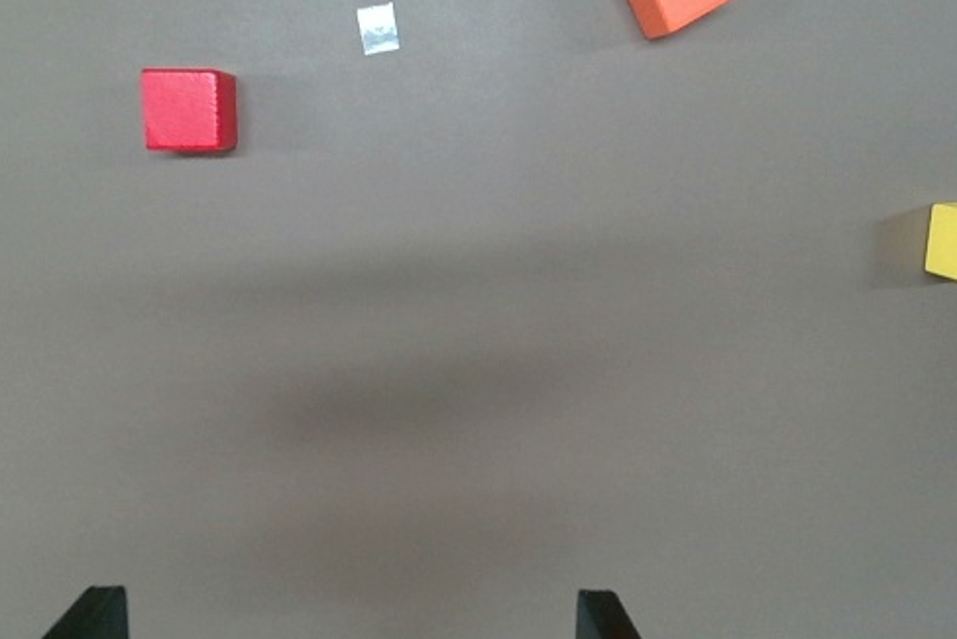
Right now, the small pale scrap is 43.0 cm from the gripper tips.
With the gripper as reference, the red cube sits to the left.
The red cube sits 47.8 cm from the camera.
